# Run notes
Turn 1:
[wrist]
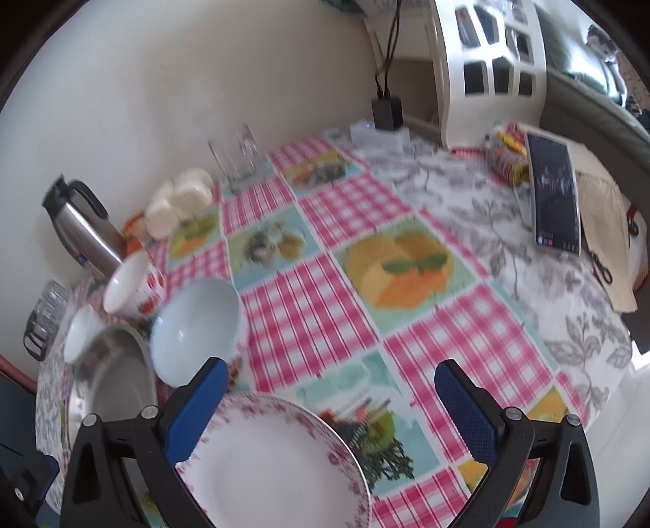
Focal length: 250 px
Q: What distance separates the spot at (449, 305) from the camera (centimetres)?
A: 21.4 cm
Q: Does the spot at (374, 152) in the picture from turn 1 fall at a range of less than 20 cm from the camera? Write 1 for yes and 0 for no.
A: 0
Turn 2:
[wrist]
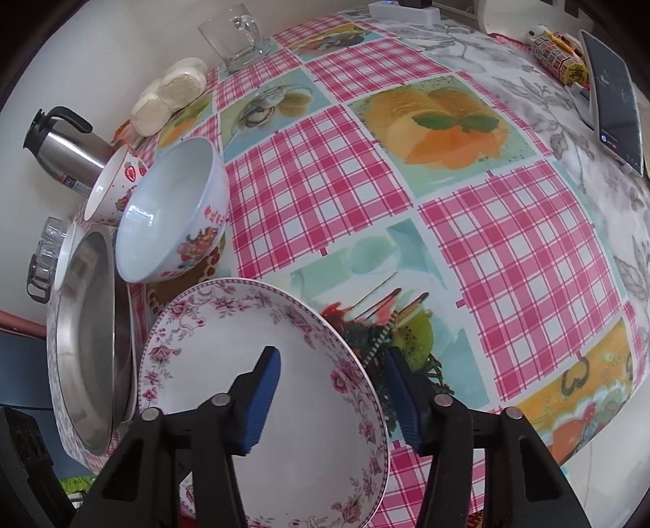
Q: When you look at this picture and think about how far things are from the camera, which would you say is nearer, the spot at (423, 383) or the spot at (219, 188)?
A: The spot at (423, 383)
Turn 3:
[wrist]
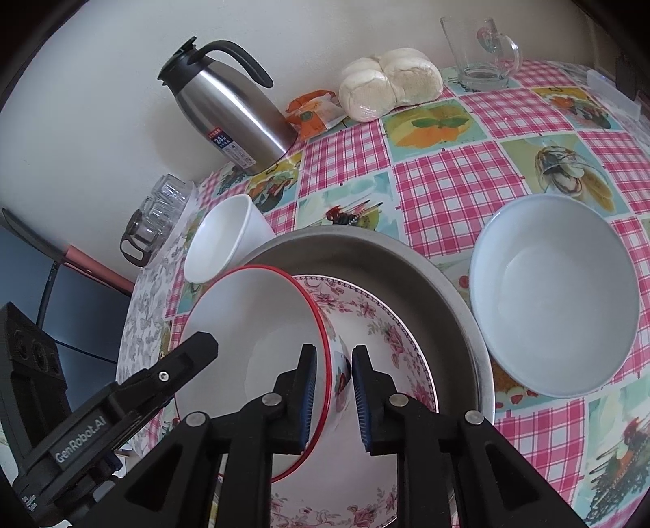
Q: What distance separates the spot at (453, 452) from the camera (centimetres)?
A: 6.1 cm
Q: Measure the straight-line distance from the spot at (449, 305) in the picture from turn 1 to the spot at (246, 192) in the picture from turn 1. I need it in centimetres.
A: 39.4 cm
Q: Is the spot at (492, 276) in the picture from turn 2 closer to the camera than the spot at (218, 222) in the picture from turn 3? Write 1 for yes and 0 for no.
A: 1
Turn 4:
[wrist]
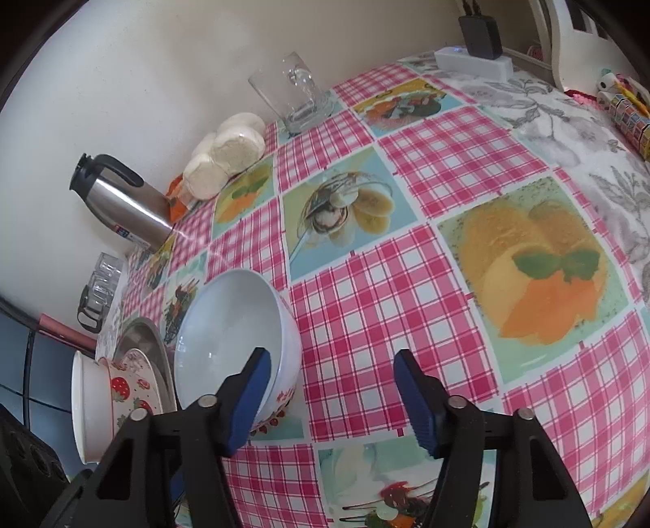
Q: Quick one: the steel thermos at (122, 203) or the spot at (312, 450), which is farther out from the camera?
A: The steel thermos at (122, 203)
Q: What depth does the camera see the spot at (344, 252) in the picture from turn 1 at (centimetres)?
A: 27.9 cm
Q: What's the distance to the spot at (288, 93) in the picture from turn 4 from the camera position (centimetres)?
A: 28.1 cm
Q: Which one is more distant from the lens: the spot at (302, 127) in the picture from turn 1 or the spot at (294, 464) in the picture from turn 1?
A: The spot at (302, 127) in the picture from turn 1
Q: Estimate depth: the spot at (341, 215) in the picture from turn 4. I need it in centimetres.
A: 20.9 cm
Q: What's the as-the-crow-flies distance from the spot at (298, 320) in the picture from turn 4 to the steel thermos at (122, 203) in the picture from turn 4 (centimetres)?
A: 45.0 cm
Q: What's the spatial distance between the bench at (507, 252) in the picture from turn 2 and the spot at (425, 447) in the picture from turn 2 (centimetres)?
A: 11.3 cm
